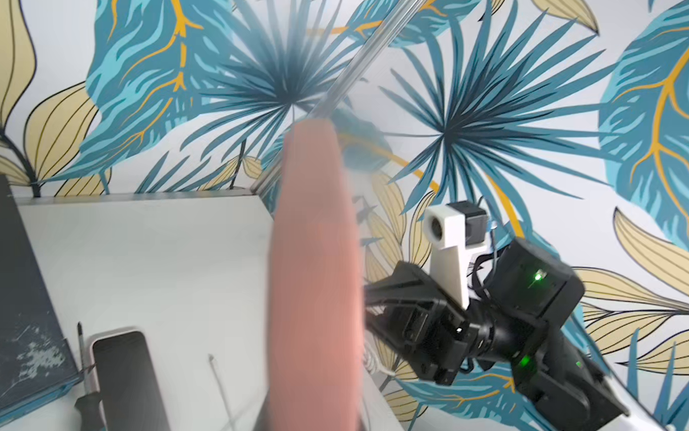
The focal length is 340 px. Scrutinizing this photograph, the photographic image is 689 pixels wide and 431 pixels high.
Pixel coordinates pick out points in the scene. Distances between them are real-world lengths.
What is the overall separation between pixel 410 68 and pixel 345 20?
186 millimetres

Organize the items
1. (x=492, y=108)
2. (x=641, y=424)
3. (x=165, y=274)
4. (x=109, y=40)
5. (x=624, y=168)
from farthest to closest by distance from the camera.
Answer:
(x=492, y=108), (x=624, y=168), (x=165, y=274), (x=109, y=40), (x=641, y=424)

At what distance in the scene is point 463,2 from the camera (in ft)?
2.355

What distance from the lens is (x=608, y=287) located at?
661mm

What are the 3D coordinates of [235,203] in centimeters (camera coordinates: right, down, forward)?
(-28.1, -3.1, 84.2)

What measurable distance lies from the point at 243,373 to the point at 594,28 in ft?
2.707

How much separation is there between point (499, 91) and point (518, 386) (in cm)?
53.4

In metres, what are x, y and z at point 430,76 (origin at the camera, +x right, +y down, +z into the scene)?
(0.186, -0.290, 0.759)

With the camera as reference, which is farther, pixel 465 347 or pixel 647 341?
pixel 647 341

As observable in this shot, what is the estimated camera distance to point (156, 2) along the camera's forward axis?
1.311 ft

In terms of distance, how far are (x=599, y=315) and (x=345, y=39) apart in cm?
68.9

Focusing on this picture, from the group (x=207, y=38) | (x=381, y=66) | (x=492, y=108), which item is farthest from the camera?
(x=381, y=66)

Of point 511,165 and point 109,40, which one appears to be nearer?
point 109,40

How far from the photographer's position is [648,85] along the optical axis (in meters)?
0.608

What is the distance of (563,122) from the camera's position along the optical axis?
662mm

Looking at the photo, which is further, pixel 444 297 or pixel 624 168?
pixel 624 168

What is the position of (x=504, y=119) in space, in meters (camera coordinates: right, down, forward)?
(0.311, -0.181, 0.704)

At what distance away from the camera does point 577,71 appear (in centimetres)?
64.6

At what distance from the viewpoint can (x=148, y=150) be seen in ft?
1.924

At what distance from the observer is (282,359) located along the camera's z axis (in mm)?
62

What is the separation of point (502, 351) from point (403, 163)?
50.0cm

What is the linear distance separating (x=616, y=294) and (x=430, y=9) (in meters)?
0.622

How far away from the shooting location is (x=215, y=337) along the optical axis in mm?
574
